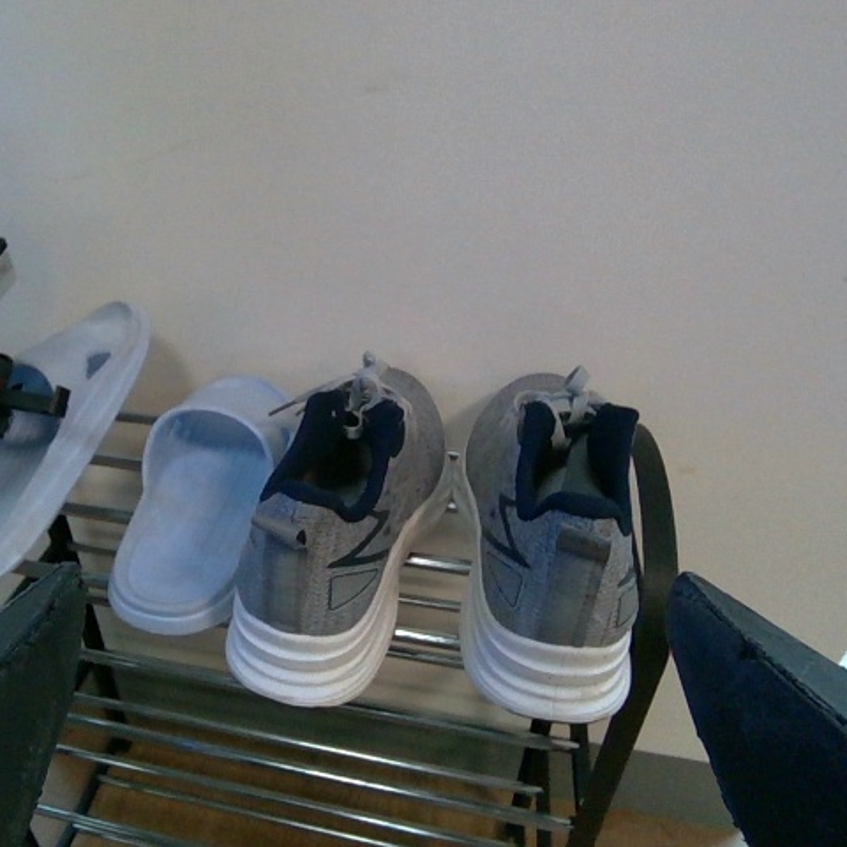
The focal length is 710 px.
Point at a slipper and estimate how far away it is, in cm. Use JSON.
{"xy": [94, 348], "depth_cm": 45.9}
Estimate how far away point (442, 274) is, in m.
0.51
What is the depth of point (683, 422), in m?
0.52
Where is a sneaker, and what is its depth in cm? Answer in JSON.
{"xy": [549, 613], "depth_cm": 30.5}
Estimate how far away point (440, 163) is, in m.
0.47
